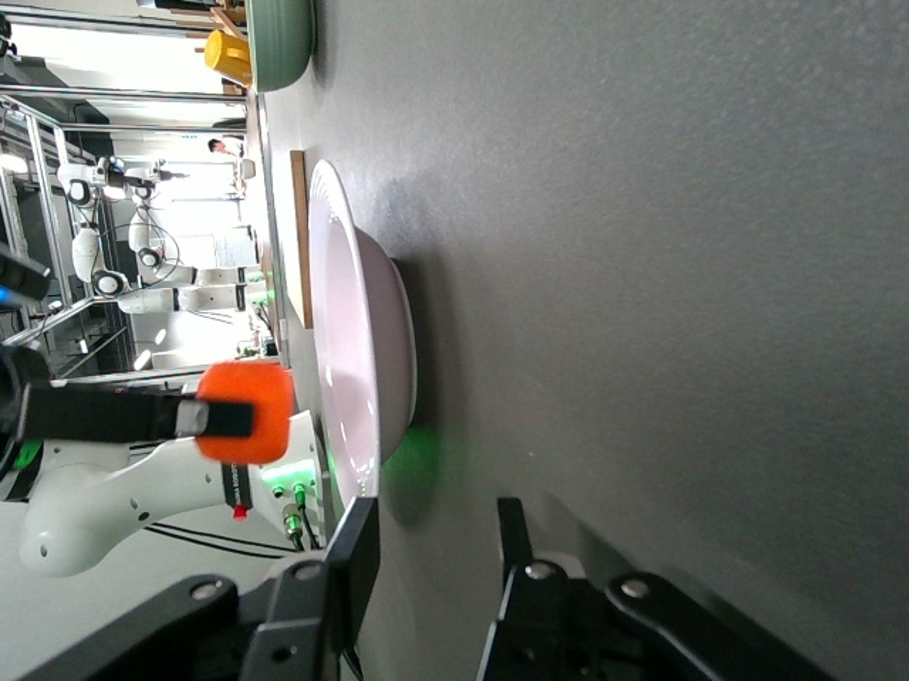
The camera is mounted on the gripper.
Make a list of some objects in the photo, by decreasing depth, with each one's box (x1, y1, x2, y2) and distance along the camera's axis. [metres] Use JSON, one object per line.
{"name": "yellow mug", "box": [205, 30, 253, 88], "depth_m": 0.911}
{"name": "wooden board", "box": [290, 150, 312, 329], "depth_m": 0.697}
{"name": "green bowl", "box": [247, 0, 315, 92], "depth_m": 0.480}
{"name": "pink bowl", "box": [308, 160, 416, 506], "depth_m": 0.248}

